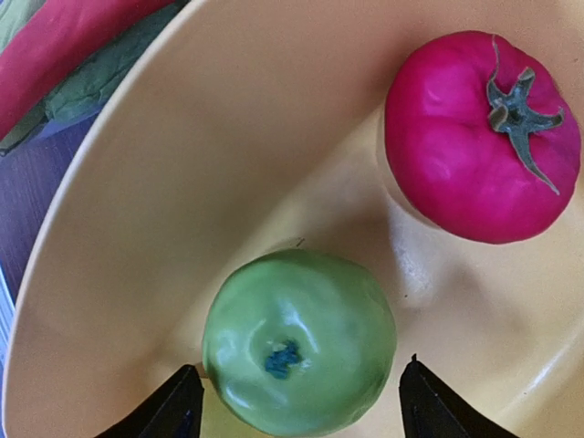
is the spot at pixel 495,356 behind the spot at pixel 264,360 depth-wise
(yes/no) yes
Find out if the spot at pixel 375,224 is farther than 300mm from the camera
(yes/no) no
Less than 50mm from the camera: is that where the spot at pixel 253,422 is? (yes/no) no
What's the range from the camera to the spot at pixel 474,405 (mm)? 133
